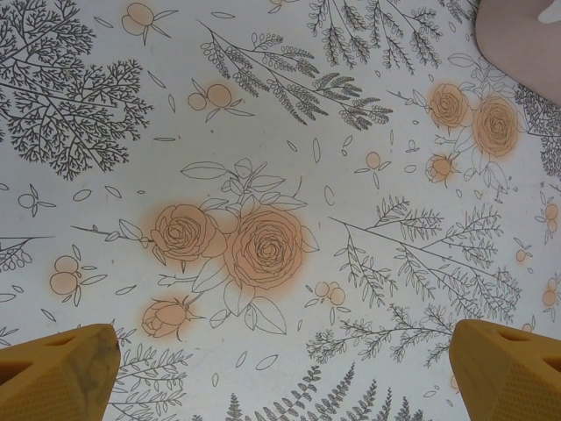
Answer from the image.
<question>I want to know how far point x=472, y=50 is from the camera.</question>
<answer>Maybe 8.5 in.</answer>
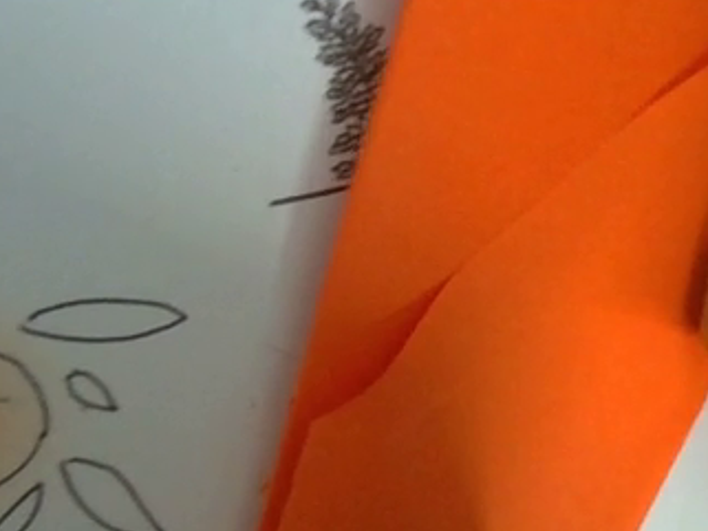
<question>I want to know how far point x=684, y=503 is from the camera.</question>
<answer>Maybe 4.3 in.</answer>
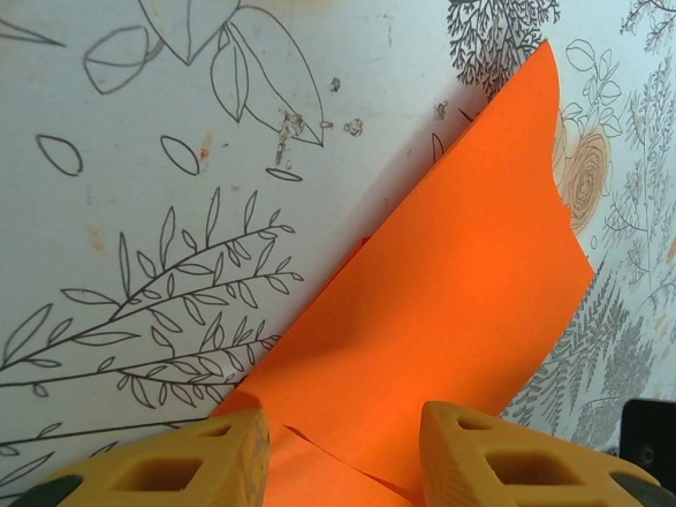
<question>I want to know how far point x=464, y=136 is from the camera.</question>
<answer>Maybe 4.2 in.</answer>
